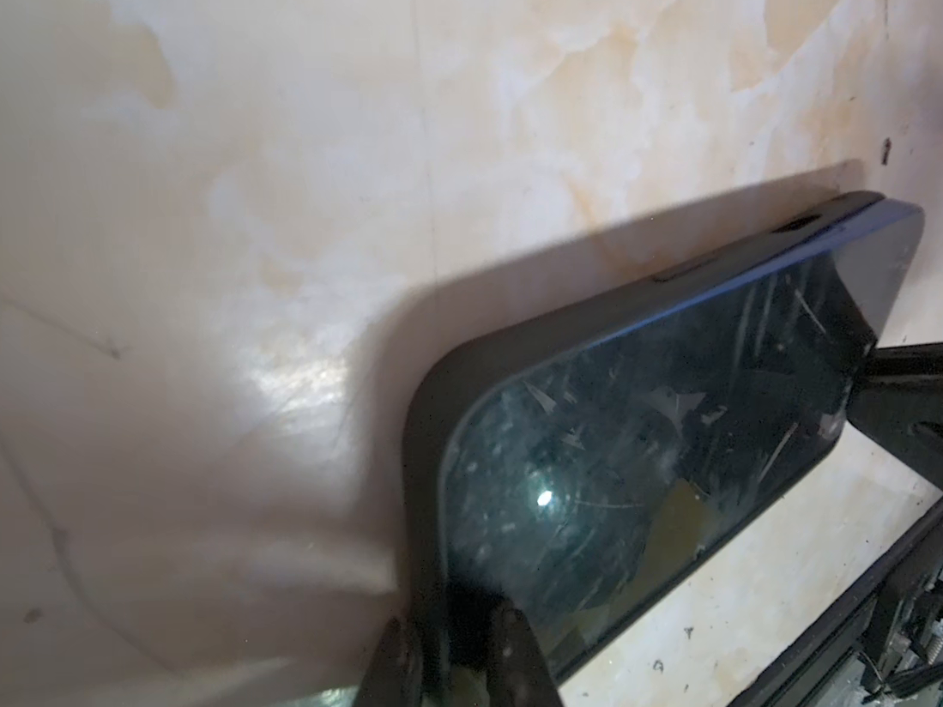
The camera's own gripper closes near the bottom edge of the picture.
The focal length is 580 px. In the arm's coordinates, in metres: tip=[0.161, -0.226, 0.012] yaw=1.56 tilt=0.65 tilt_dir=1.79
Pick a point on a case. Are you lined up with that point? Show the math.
Case: at (420, 447)
Where the gripper would land, going straight down: (445, 657)
Gap right in the image ≈ -0.004 m
Gap up in the image ≈ 0.038 m
Image right, in the arm's axes = (cos(yaw), sin(yaw)) = (cos(1.56), sin(1.56)) = (0.011, 1.000)
Image up, in the arm's axes = (-sin(yaw), cos(yaw)) = (-1.000, 0.011)
Move = gap right · image right + gap up · image up = -0.004 · (0.011, 1.000) + 0.038 · (-1.000, 0.011) = (-0.038, -0.004) m
Target = tip + move = (0.161, -0.226) + (-0.038, -0.004) = (0.123, -0.230) m
Length of the move = √((-0.038)² + (-0.004)²) = 0.038 m
Lined up (within 0.02 m)? 0.038 ≥ 0.02, so no
